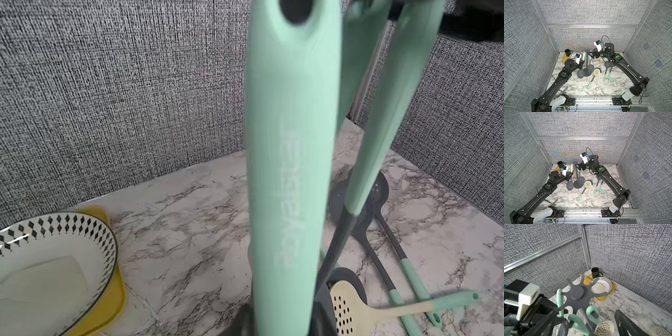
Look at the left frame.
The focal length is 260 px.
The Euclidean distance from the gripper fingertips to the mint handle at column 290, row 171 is 6.6 cm.
